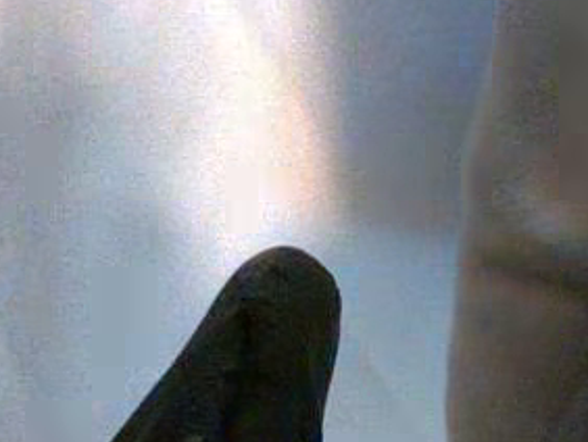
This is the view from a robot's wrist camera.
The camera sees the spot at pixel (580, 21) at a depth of 9.1 cm.
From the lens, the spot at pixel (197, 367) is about 7.6 cm away.
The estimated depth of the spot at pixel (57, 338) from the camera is 23.8 cm.
